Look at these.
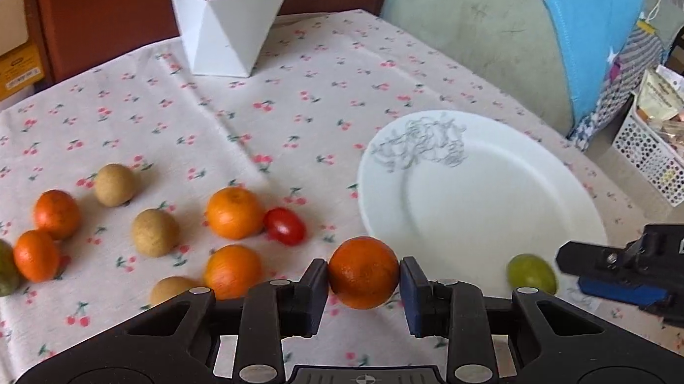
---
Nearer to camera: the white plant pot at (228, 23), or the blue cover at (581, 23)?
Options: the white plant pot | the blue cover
the white plant pot
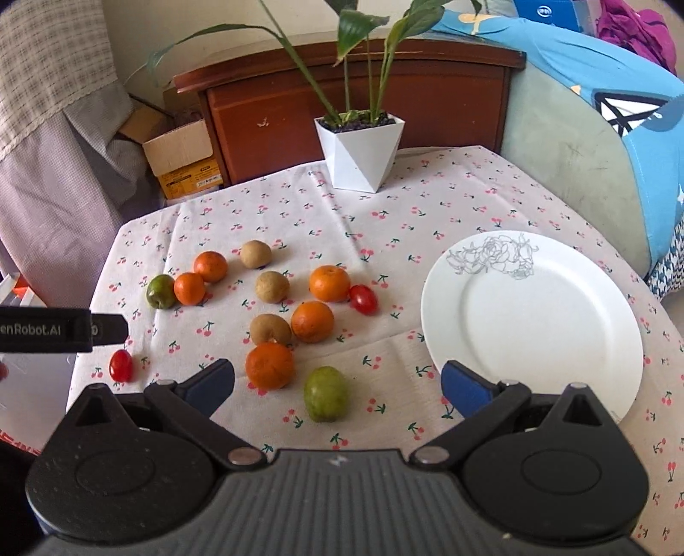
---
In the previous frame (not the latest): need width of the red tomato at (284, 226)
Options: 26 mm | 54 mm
26 mm
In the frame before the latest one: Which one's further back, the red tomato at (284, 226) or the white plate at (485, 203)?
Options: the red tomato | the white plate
the white plate
